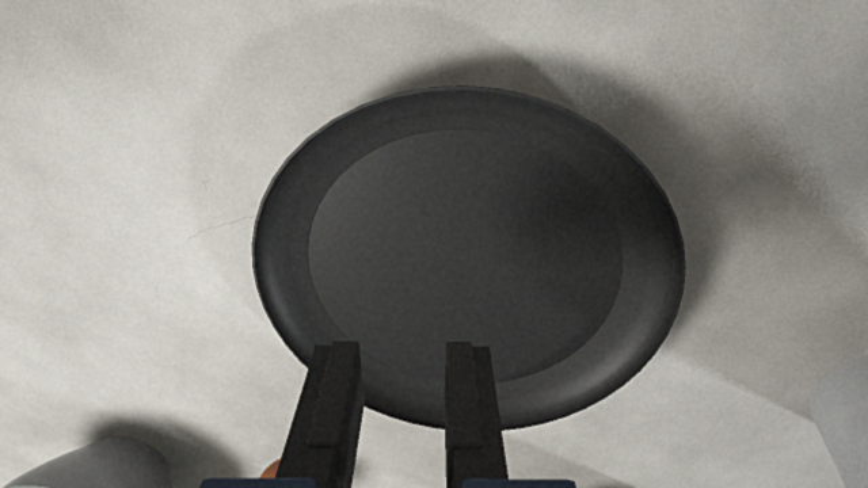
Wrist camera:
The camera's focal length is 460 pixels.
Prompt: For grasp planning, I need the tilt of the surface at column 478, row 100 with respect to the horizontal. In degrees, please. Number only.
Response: 37

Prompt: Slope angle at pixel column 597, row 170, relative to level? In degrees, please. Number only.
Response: 25

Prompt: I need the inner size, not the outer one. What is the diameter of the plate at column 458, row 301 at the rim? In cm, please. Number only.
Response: 15.8

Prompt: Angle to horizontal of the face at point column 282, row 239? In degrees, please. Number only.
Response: 31

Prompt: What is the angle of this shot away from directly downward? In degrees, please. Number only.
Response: 34

